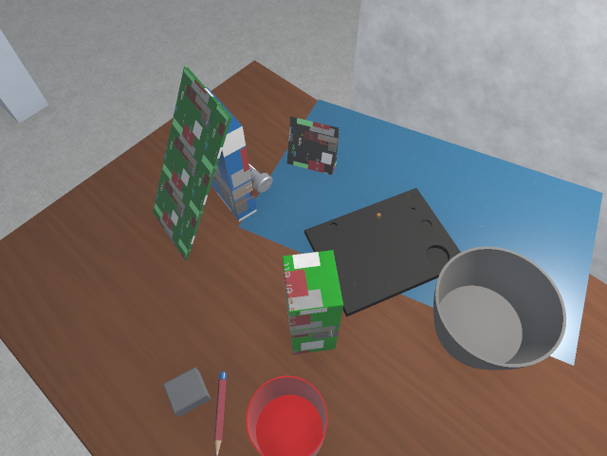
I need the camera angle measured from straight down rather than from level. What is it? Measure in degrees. 31 deg
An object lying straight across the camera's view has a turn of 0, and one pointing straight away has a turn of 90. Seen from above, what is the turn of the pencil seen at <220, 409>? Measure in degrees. 89 deg
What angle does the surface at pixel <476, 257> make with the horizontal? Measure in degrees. 81 deg
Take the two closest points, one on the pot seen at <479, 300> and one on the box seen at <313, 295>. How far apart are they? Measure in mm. 116 mm
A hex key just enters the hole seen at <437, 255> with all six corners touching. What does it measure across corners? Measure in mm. 33 mm
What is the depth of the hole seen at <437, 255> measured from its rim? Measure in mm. 8 mm
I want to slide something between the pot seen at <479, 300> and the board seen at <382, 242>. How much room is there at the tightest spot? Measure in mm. 20 mm
